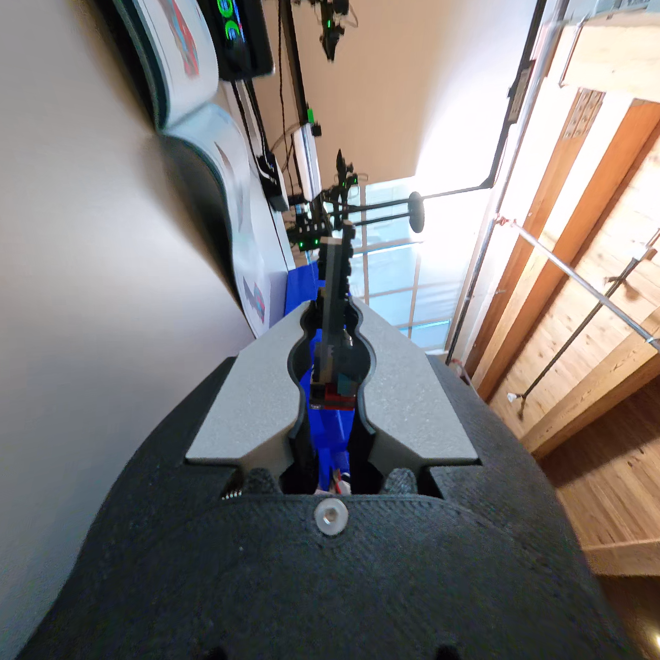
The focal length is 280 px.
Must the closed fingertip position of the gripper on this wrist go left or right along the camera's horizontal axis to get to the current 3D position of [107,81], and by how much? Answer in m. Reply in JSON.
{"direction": "left", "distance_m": 0.086}

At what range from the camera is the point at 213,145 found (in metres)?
0.162

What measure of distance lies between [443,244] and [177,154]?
11.948 ft

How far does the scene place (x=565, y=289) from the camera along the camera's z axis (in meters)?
3.026

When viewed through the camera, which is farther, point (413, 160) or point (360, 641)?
point (413, 160)

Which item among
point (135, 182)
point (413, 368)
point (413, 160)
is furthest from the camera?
point (413, 160)

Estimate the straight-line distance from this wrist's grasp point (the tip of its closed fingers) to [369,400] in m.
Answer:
0.083

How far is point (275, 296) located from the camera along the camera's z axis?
375 millimetres

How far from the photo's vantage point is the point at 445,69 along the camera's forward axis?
2107 millimetres

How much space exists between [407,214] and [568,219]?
1.412m

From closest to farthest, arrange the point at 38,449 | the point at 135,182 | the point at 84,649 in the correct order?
the point at 84,649
the point at 38,449
the point at 135,182

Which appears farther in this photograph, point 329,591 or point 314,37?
point 314,37

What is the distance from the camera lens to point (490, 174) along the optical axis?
1641 millimetres

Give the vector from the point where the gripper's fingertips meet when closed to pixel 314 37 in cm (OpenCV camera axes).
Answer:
(-10.9, -197.4, 173.5)

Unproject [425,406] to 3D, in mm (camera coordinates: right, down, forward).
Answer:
(26, 21, 76)

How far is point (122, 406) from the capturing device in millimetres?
86

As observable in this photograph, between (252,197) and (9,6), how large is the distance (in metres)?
0.290

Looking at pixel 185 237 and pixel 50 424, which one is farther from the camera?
pixel 185 237

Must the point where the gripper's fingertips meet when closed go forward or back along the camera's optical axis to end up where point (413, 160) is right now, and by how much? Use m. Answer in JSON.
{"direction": "forward", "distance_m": 2.383}

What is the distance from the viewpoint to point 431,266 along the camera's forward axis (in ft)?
11.749

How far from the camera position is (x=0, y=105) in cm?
6.6

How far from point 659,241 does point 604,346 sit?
3.428 feet

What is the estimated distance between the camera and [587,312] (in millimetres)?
2836

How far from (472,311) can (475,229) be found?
1395 millimetres

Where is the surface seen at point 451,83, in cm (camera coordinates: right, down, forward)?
(95.1, -193.9, 217.4)

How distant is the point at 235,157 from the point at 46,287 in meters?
0.174

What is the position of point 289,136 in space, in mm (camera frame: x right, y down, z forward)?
(-321, -1519, 2180)
